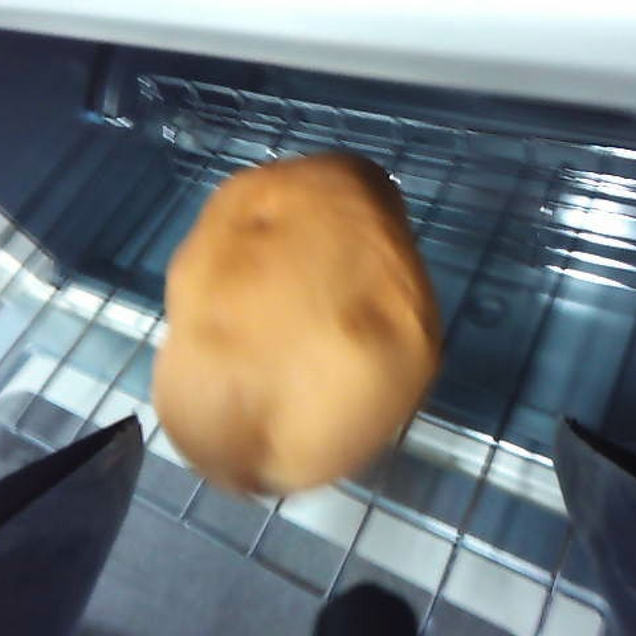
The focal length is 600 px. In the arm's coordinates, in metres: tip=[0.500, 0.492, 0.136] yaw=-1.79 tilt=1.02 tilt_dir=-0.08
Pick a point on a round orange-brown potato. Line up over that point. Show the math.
Round orange-brown potato: pixel (297, 333)
Going straight down, the gripper lands at: (358, 431)
Error right in the picture ≈ -0.008 m
Error up in the picture ≈ 0.013 m
Picture right, in the arm's axes = (cos(yaw), sin(yaw)) = (cos(-1.79), sin(-1.79)) = (-0.217, -0.976)
Picture up, in the arm's axes = (-sin(yaw), cos(yaw)) = (0.976, -0.217)
Move = error right × picture right + error up × picture up = -0.008 × (-0.217, -0.976) + 0.013 × (0.976, -0.217) = (0.014, 0.005) m
Target = tip + move = (0.500, 0.492) + (0.014, 0.005) = (0.514, 0.497) m
Distance to move = √(0.014² + 0.005²) = 0.015 m
Lined up to begin with (within 0.02 m)? 0.015 < 0.02, so yes
